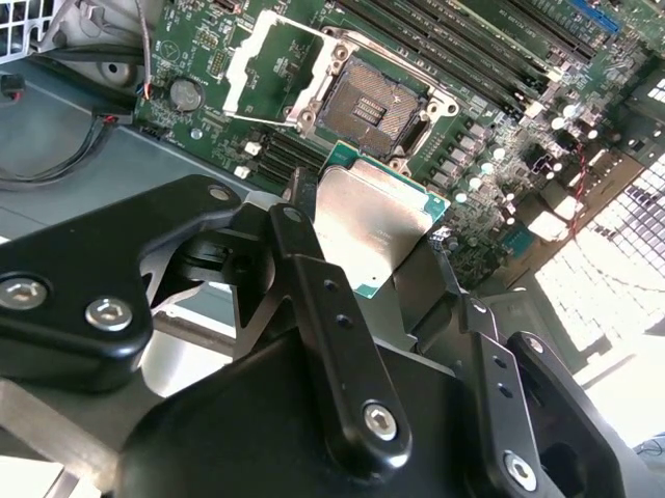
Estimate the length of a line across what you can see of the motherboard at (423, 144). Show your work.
True size ≈ 30.7 cm
Opposite edges: (171, 144), (610, 144)
Apparent size = 610 - 171 = 439 px
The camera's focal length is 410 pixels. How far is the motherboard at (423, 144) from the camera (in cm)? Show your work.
Depth = focal length * true size / apparent size = 410 * 30.7 / 439 = 28.7 cm
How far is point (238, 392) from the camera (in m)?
0.06
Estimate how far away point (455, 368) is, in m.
0.10
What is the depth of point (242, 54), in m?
0.21
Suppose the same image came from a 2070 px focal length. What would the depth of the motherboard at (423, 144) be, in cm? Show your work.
Depth = focal length * true size / apparent size = 2070 * 30.7 / 439 = 144.8 cm
